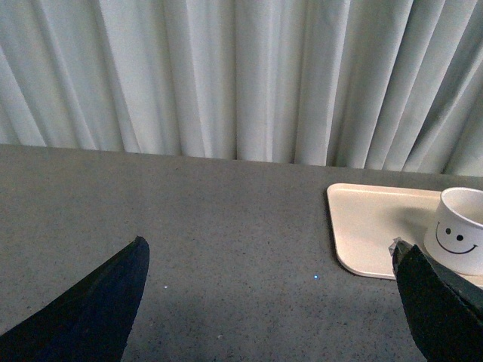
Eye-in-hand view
(1) How far in front of the end effector tip, along its axis, is the mug at (x=453, y=237)?
Solution: Roughly 22.0cm
(2) left or right to line up w/ the mug at (x=453, y=237)?
Solution: Right
